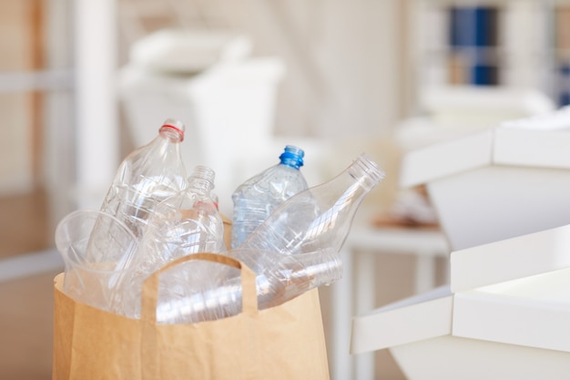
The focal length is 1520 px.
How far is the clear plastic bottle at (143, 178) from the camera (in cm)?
168.6
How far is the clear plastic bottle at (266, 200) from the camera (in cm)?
169.2
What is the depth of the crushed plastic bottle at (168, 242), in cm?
158.2
